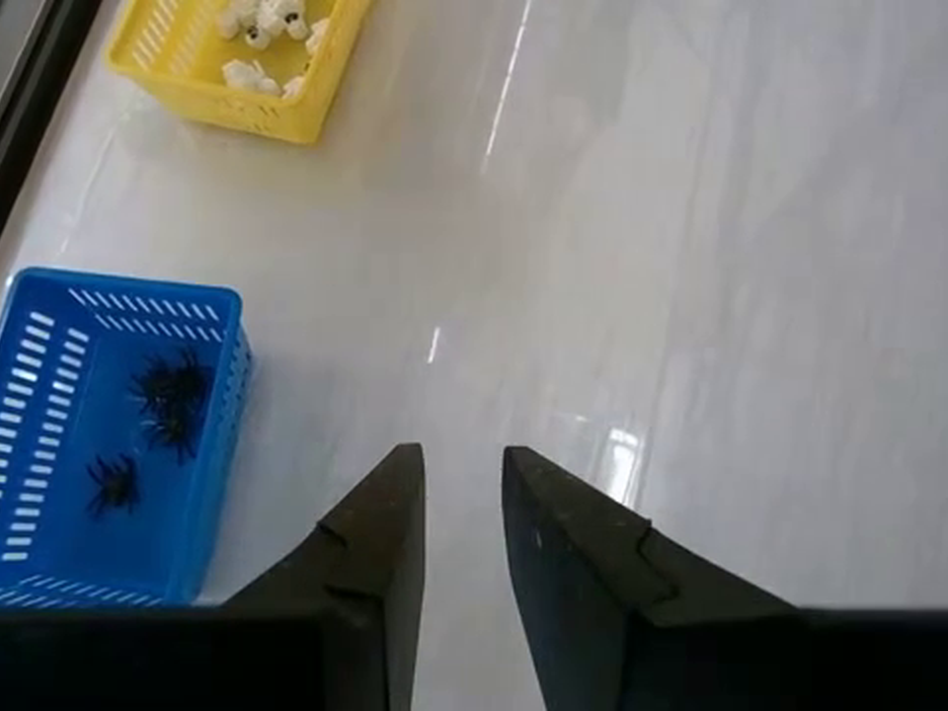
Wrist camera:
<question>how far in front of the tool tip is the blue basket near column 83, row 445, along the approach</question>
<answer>196 millimetres.</answer>
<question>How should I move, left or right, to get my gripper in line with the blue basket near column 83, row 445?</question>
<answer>Left.</answer>
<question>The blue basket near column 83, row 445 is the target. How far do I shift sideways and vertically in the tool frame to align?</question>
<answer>177 millimetres left; 97 millimetres down.</answer>
